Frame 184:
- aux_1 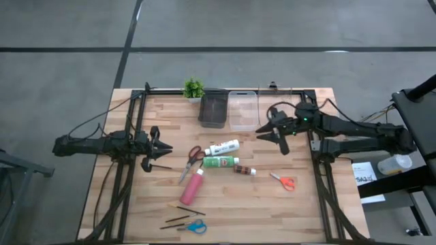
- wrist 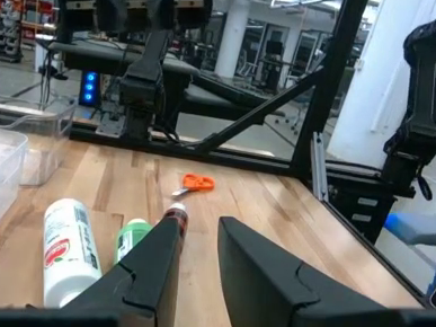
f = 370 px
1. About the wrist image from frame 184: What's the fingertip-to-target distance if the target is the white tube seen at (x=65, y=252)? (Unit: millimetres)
225
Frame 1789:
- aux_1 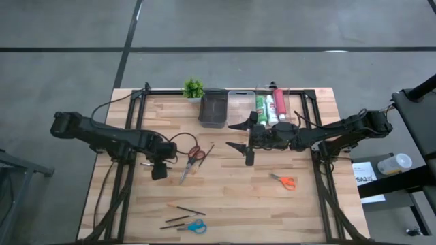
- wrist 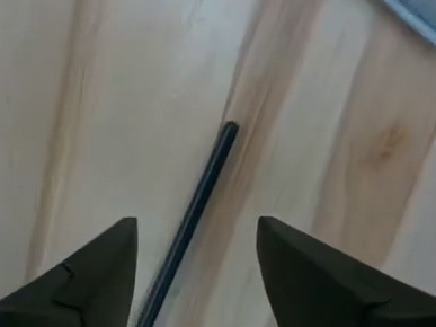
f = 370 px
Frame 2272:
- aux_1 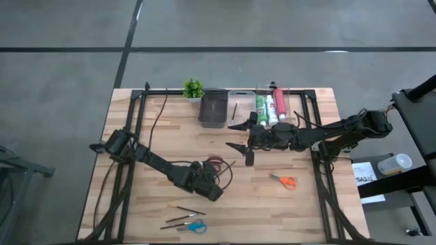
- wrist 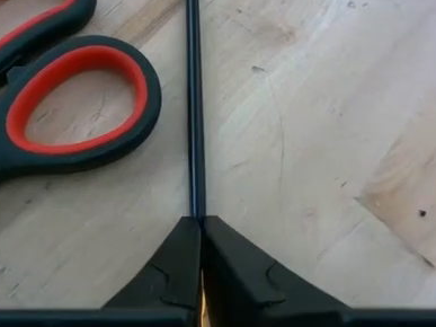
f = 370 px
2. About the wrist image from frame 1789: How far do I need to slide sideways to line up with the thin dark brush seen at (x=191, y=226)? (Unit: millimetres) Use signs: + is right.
-1
